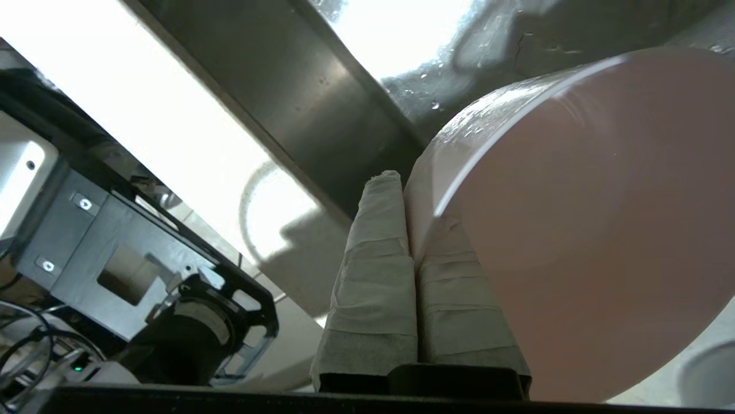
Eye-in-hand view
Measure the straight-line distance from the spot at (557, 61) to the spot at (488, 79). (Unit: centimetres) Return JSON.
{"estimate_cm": 7.1}

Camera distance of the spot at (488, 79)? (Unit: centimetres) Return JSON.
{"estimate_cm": 40.7}

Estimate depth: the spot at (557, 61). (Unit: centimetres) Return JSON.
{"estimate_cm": 38.7}

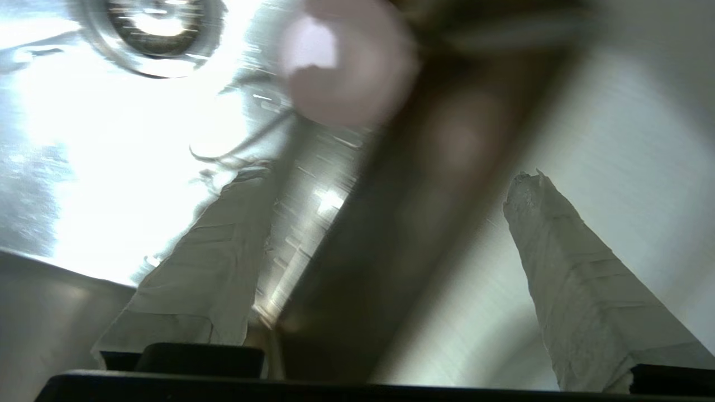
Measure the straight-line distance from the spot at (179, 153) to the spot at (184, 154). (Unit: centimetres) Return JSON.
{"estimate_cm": 0.5}

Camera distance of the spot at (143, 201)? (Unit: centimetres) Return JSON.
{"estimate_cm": 37.1}

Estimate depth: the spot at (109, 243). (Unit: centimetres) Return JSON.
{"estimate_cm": 37.4}

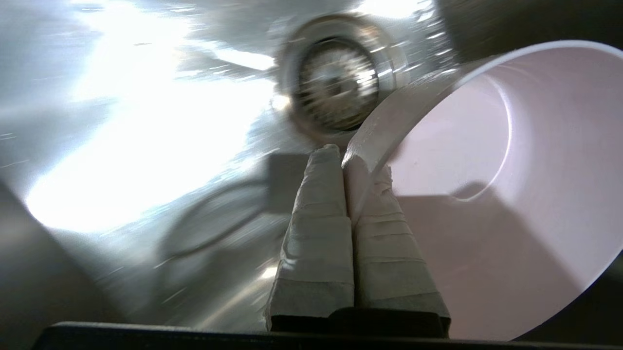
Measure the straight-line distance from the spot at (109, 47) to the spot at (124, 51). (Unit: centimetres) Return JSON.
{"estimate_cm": 1.2}

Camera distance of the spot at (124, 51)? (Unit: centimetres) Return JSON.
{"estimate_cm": 28.0}

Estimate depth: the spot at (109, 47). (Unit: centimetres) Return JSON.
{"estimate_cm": 27.6}

